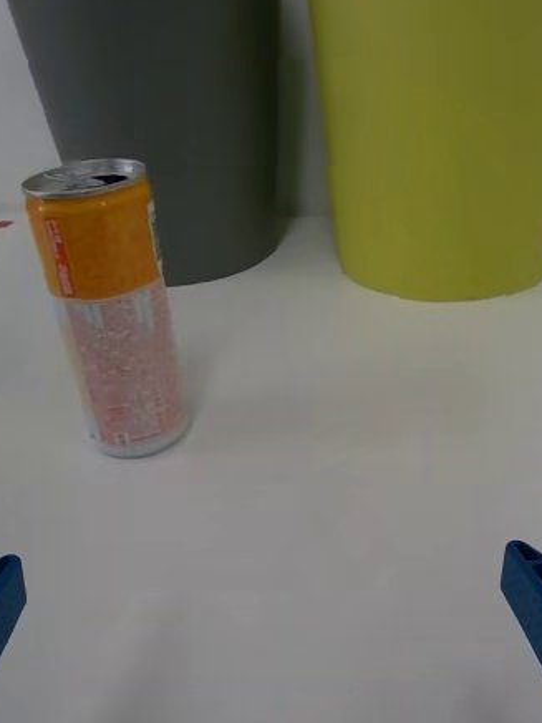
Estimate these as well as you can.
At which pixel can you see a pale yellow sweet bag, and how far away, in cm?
This photo doesn't show any pale yellow sweet bag.
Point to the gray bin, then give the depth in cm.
(151, 98), 42 cm
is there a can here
yes
